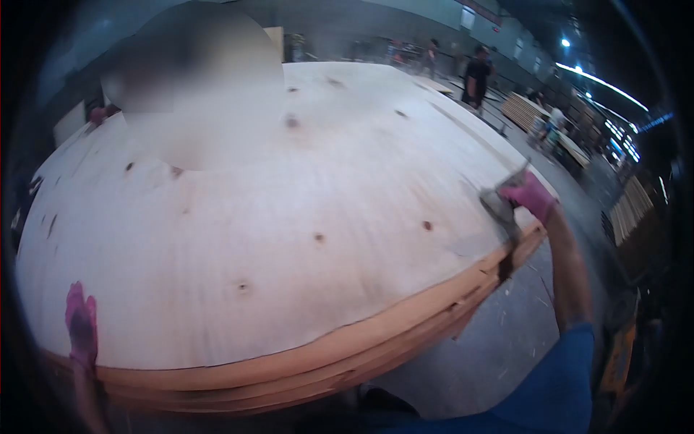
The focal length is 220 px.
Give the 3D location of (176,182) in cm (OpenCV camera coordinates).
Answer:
(-35.9, -5.8, 35.9)

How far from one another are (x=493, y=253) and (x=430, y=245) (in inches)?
5.39

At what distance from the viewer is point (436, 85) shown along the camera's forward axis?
731.2cm

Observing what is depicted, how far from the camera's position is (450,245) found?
1.105 ft

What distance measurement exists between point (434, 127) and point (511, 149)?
0.405 metres

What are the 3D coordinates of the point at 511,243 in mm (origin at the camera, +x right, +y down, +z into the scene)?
(339, 68, 364)

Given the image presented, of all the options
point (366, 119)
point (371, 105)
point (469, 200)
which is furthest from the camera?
point (371, 105)

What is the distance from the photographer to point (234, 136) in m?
0.471

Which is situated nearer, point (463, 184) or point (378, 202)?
point (378, 202)

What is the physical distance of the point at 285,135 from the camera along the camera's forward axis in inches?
19.47

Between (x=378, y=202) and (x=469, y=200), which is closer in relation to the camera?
(x=378, y=202)

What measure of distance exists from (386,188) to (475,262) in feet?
0.684

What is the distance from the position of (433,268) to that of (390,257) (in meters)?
0.068

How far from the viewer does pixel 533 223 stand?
40.7cm

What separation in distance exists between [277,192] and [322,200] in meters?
0.079

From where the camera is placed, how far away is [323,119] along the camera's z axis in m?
0.568

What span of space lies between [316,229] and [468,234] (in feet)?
0.871

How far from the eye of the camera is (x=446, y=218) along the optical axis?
37.8cm

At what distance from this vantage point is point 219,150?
1.421 ft

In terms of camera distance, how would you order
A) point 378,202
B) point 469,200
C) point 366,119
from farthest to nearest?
1. point 366,119
2. point 469,200
3. point 378,202

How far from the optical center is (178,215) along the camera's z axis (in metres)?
0.309

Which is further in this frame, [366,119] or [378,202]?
[366,119]

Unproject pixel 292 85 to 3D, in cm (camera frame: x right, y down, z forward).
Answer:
(-21.5, -47.9, 73.6)
